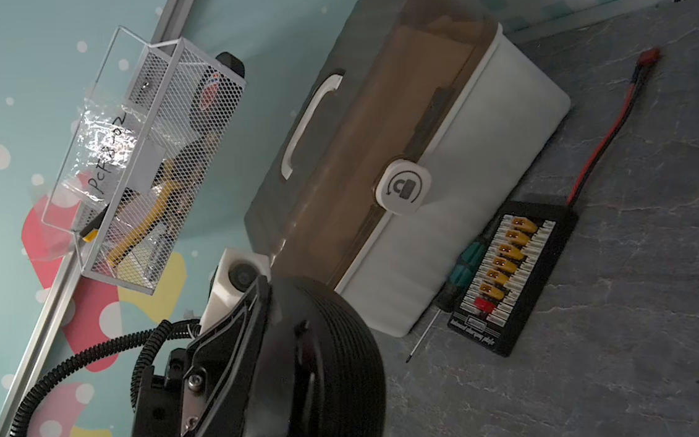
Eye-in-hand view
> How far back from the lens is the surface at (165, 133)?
40.5 centimetres
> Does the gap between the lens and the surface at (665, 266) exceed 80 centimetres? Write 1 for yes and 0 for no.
0
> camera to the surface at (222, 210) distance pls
59.4 centimetres
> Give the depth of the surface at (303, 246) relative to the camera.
46.1 centimetres
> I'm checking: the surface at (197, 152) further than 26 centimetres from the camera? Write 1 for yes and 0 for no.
1
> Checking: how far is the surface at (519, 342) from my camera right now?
44.2 centimetres
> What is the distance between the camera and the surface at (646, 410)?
34.8 centimetres
